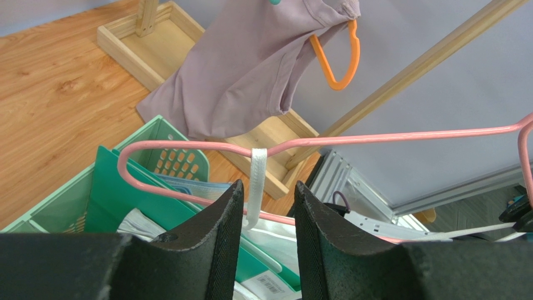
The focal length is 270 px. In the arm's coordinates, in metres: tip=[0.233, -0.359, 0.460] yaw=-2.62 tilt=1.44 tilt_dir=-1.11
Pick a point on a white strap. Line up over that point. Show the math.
White strap: pixel (257, 175)
Spot straight below the gripper: (256, 196)
Gap right in the picture ≈ -0.006 m
Gap up in the picture ≈ 0.008 m
Picture right, in the arm's axes = (cos(yaw), sin(yaw)) = (cos(-2.62), sin(-2.62)) = (-0.867, -0.498)
Picture up, in the arm's axes = (-sin(yaw), cos(yaw)) = (0.498, -0.867)
Move = gap right * picture right + gap up * picture up = -0.006 * (-0.867, -0.498) + 0.008 * (0.498, -0.867) = (0.009, -0.004) m
Goal = tip + move = (0.233, -0.359) + (0.009, -0.004) = (0.242, -0.363) m
Distance to move = sqrt(0.009^2 + (-0.004)^2) = 0.010 m
Lined up before the move (within 0.02 m)? 0.010 < 0.02, so yes
